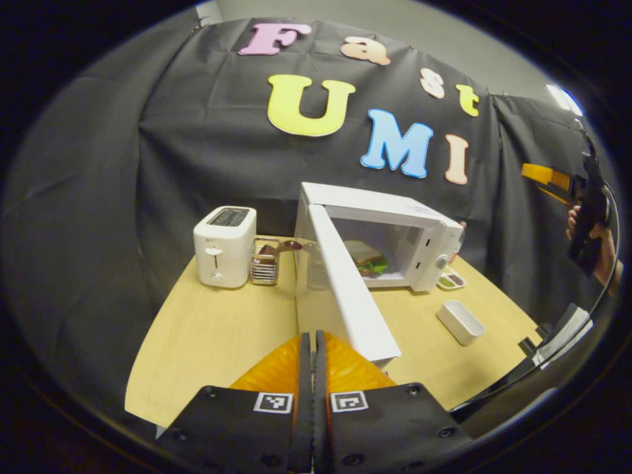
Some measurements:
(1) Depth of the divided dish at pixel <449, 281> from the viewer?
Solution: 67.9 cm
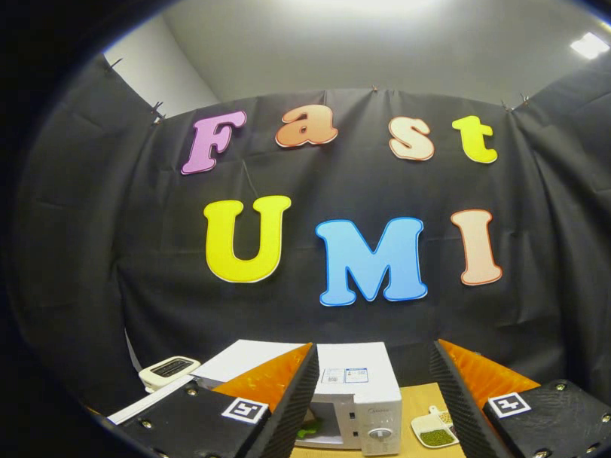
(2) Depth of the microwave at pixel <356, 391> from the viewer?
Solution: 32.0 cm
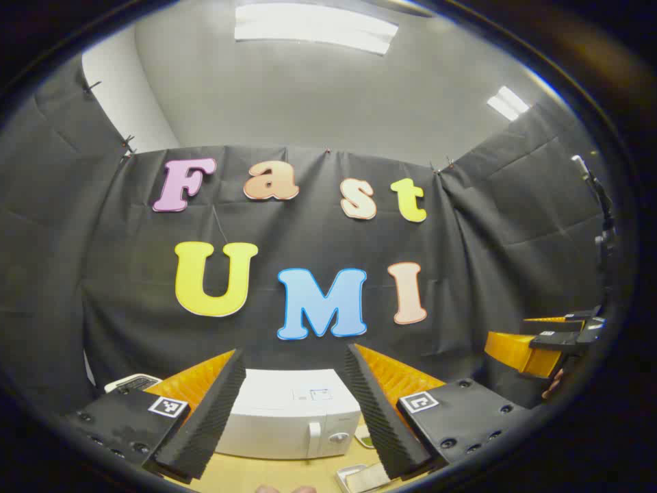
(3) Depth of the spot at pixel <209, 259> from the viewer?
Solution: 76.4 cm
